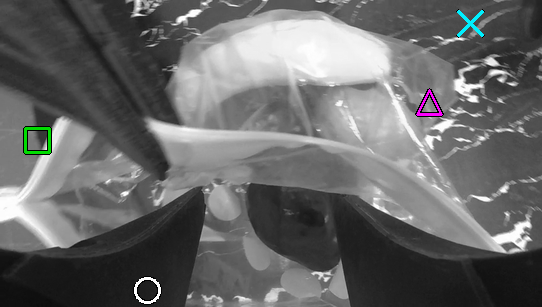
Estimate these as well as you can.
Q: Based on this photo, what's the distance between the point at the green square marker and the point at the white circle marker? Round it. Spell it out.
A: fifteen inches
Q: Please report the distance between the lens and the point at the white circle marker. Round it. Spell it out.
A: three inches
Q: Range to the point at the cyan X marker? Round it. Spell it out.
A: nine inches
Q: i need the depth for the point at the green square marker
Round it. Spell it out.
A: fourteen inches
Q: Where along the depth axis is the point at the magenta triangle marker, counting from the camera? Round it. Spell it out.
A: nine inches
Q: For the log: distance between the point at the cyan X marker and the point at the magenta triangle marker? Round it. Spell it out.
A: three inches
